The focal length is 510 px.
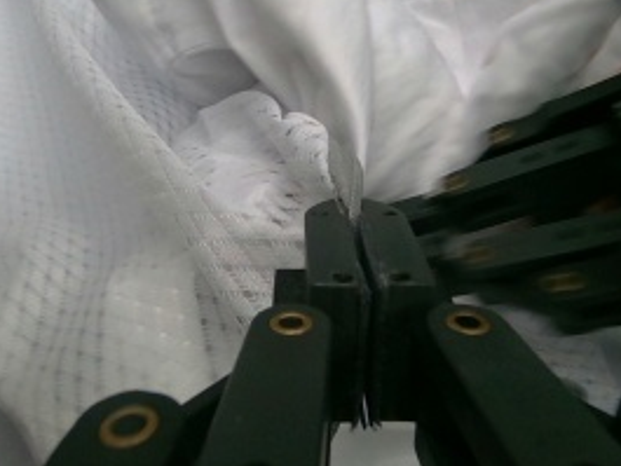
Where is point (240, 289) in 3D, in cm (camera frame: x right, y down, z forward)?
(-2.1, 1.6, 15.0)

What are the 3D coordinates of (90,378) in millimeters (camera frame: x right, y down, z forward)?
(-62, 41, 142)

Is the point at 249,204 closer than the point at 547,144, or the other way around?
the point at 547,144

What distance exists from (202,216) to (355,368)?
9.5 cm

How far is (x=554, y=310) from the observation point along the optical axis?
13.1cm

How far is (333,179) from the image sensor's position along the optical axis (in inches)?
5.07

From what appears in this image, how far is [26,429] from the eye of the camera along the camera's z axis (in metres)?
0.139

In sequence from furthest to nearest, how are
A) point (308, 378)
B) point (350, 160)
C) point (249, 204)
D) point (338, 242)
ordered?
1. point (249, 204)
2. point (350, 160)
3. point (338, 242)
4. point (308, 378)

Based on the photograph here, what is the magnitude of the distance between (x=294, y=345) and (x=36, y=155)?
0.192 metres

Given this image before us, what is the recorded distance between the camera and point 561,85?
6.70 inches

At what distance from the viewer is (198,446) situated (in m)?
0.062

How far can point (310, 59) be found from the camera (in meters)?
0.148

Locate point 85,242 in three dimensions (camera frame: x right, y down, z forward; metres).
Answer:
(-0.085, 0.003, 0.189)

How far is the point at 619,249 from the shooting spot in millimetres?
123

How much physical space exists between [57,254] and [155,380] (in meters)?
0.076

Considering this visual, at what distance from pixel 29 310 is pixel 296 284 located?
0.124m

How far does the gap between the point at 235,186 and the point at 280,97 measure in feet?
0.109

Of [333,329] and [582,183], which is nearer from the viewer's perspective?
[333,329]

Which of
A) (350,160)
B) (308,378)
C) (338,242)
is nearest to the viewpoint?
(308,378)

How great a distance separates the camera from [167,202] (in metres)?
0.166

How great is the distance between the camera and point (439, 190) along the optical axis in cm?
14.4

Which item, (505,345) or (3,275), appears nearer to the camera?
(505,345)

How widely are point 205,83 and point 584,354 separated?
18.4 cm
